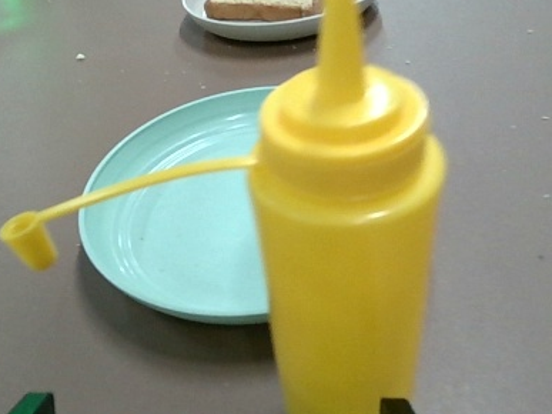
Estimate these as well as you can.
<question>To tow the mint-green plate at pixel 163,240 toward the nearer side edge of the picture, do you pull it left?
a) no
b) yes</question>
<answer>b</answer>
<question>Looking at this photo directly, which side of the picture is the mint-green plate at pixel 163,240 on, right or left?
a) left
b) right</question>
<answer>a</answer>
